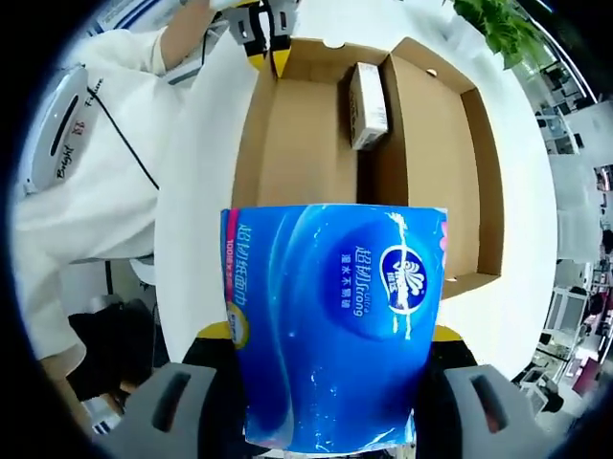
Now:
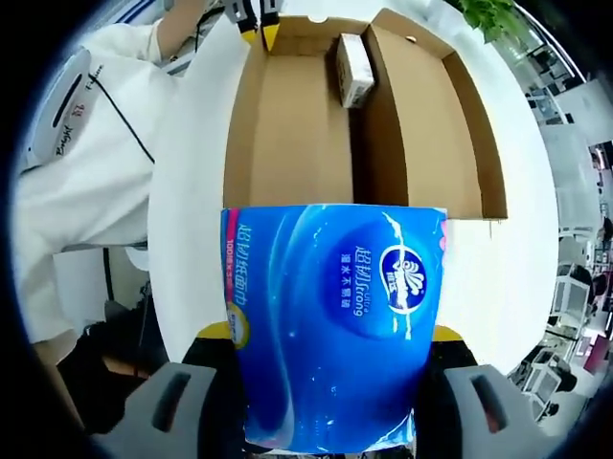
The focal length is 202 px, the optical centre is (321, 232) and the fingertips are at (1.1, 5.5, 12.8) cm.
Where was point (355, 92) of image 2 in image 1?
[367, 137]
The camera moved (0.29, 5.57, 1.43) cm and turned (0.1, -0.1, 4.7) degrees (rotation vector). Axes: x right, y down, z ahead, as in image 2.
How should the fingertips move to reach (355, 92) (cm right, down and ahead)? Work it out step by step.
In image 1: (367, 137)
Lens distortion: too large to triangulate
Depth: about 20.7 cm
Right of the camera: about 4.3 cm
Down from the camera: about -17.8 cm
Offset = (right, down, depth) - fingertips = (4.3, -17.8, 20.7) - (1.1, 5.5, 12.8) = (3.2, -23.3, 7.9) cm
Is that point where the fingertips would close? no
